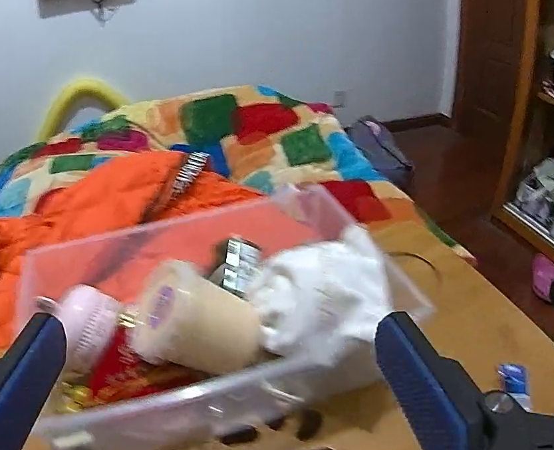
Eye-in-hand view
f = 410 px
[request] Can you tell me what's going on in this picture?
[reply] A clear plastic bin filled with assorted items sits on a wooden surface between two dark gripper fingers, with orange fabric and a colorful patchwork cover behind it.
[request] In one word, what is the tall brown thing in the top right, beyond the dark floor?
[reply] Door
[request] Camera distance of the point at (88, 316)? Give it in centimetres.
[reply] around 24.7 centimeters
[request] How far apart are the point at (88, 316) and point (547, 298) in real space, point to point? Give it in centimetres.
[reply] around 143.9 centimeters
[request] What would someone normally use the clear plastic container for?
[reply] Storing and organizing items.
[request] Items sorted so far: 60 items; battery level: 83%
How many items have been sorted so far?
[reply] So far, 60 items have been sorted.
